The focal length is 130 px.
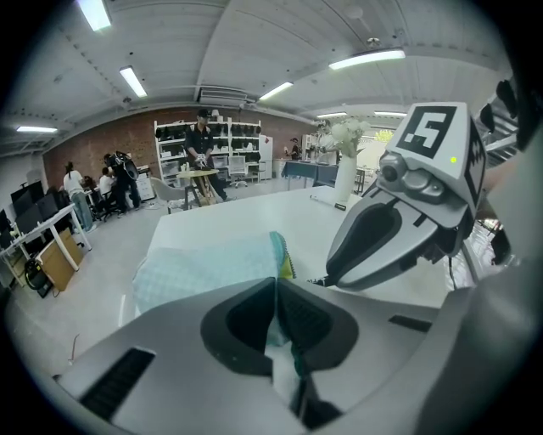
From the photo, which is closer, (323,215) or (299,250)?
(299,250)

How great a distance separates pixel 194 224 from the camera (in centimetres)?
31.0

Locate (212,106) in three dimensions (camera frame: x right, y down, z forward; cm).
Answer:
(-186.3, -332.7, 294.8)

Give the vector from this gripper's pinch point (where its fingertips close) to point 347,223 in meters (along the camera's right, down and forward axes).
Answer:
(0.081, -0.044, 0.034)

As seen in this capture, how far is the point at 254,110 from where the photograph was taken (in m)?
3.561

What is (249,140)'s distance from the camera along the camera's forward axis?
3650 mm

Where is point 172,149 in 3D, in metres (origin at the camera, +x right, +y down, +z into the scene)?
(-2.759, -1.813, 2.716)

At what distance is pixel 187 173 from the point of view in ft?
4.903

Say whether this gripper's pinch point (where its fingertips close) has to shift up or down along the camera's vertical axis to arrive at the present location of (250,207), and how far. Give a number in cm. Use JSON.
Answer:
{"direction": "up", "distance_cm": 8.2}

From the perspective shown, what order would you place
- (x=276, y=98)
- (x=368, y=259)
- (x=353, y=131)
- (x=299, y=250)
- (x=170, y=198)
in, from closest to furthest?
(x=368, y=259) → (x=299, y=250) → (x=353, y=131) → (x=170, y=198) → (x=276, y=98)

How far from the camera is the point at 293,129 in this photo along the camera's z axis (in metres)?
4.583

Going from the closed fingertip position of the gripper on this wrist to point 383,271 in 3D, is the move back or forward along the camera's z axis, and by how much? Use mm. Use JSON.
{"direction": "back", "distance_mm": 28}

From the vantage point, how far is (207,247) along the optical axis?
235mm

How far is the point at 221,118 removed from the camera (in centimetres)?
294.3

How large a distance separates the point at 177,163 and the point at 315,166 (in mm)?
3360

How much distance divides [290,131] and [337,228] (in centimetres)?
546.8

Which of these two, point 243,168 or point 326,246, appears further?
point 243,168

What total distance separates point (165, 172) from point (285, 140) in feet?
13.769

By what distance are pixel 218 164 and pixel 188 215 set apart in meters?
3.649

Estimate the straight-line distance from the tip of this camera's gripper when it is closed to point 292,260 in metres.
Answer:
0.113

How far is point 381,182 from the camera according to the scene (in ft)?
0.391

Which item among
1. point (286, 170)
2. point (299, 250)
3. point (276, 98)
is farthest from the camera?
point (276, 98)

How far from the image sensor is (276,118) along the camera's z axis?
4.060 m

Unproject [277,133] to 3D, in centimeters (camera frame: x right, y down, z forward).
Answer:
(10.4, -308.5, 429.5)

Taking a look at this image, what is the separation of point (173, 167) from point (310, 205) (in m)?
3.782

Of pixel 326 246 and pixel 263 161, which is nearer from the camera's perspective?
pixel 326 246

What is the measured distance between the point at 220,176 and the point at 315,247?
153.62 inches
